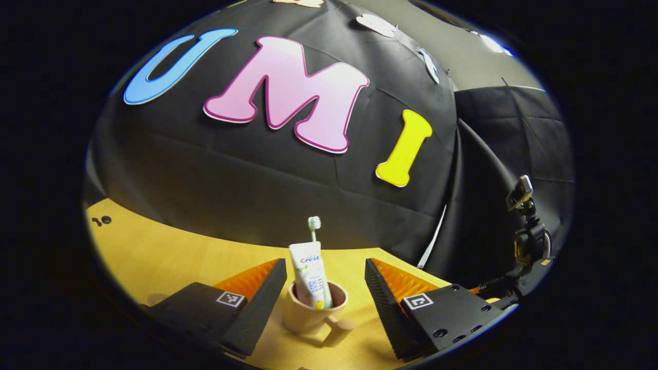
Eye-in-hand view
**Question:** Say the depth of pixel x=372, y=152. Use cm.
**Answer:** 47.2

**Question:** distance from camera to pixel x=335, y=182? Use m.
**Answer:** 0.451

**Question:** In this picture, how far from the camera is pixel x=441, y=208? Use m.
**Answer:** 0.714

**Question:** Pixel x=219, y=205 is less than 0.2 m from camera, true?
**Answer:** no

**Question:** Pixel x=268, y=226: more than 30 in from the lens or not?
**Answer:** no

